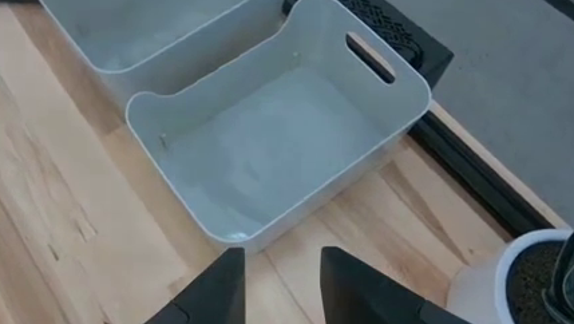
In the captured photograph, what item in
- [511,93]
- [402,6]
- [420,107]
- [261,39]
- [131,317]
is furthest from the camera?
[402,6]

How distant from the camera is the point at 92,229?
343 mm

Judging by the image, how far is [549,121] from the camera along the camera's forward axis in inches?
59.57

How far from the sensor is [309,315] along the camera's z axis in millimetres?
329

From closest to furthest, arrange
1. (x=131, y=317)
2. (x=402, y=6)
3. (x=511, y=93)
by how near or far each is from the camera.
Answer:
(x=131, y=317) → (x=511, y=93) → (x=402, y=6)

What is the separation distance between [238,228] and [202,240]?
3.1 cm

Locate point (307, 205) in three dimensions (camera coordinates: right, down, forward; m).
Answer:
(0.013, 0.031, 0.313)

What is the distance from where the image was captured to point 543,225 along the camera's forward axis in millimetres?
360

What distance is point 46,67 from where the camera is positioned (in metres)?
0.412

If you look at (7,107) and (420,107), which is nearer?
(420,107)

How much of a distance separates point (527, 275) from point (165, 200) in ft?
0.879

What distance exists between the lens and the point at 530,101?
154.3cm

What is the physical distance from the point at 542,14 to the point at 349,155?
5.551 ft

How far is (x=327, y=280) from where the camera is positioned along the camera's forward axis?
0.099 m

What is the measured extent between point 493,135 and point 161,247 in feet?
4.452

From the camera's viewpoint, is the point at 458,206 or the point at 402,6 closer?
the point at 458,206

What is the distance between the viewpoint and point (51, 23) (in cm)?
43.7

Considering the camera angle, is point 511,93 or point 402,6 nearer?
point 511,93

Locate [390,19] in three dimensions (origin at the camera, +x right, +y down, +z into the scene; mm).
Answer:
(184, -258, 831)

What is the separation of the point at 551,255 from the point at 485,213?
8.9cm

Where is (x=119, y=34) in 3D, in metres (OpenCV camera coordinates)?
(-0.172, -0.131, 0.436)

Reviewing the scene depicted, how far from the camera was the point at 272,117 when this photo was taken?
0.405 meters

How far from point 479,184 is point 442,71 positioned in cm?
49.9
